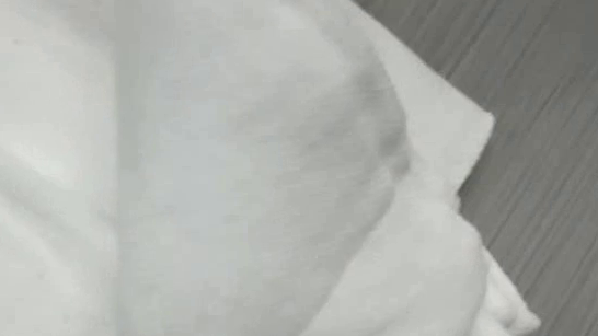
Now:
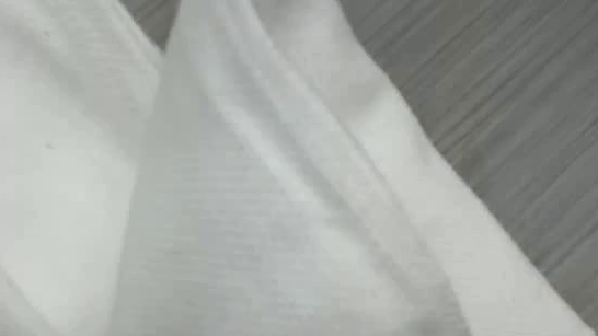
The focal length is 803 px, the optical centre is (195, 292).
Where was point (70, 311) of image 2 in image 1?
[69, 175]
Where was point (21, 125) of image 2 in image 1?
out of view
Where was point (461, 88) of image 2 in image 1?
out of view
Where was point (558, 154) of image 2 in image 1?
out of view
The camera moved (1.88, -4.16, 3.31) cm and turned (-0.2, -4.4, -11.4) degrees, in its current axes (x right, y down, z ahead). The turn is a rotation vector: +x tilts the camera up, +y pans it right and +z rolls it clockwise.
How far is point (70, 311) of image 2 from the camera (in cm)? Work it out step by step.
In image 1: (69, 175)
Lens distortion: small
With the camera's turn undone = (69, 175) rotated by (0.2, 4.4, 11.4) degrees = (157, 157)
Shift in y = 157 - 311 = -154 px
Pixels from centre = 157 - 292 = -135 px
Depth = (focal length · move down - pixels from centre · move ahead) / shift = (803 · (-4.16) - (-135) · 3.31) / (-154) = (-3340.48 - (-446.85)) / (-154) = -2893.63 / (-154) = 18.8 cm
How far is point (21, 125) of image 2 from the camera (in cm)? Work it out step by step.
In image 1: out of view, so can't triangulate
Depth ≈ 19.0 cm
